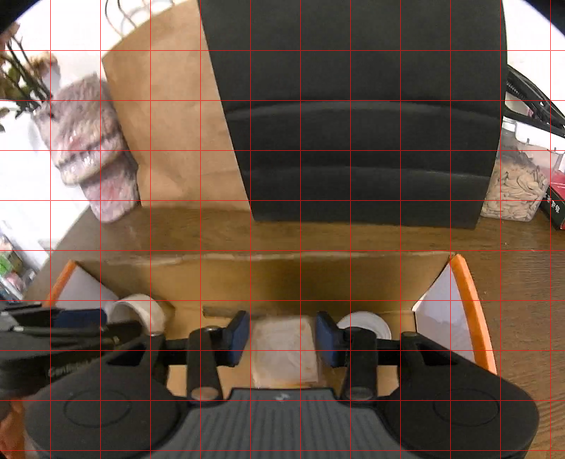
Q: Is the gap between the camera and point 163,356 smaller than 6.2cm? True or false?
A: false
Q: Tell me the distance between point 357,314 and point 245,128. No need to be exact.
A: I get 19cm.
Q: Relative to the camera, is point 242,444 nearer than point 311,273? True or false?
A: true
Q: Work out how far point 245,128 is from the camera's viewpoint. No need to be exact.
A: Close to 22cm.
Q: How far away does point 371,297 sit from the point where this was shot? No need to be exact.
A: Its depth is about 18cm.
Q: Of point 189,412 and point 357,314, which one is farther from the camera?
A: Point 357,314 is more distant.
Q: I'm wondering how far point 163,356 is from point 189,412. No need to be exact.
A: Around 4cm, point to point.
